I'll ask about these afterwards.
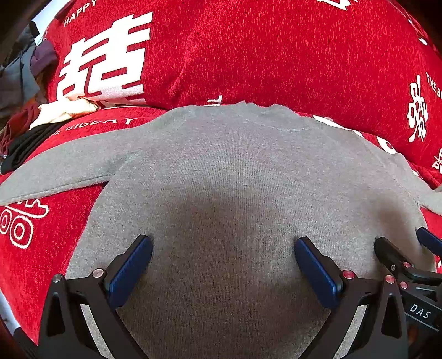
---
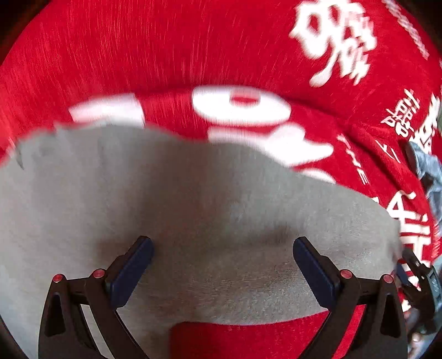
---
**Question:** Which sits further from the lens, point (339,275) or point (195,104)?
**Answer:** point (195,104)

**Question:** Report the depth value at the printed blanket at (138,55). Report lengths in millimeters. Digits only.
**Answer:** 121

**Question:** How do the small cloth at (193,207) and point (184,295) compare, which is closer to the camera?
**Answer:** point (184,295)

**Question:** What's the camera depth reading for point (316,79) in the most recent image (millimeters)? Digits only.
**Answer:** 171

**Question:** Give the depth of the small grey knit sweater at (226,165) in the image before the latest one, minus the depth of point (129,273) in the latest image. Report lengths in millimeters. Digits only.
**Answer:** 87

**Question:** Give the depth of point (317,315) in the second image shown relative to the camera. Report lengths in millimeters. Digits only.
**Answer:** 98

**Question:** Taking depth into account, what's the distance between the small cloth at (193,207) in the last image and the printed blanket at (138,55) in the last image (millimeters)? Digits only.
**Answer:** 166

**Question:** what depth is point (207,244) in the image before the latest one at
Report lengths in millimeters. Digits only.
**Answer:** 106

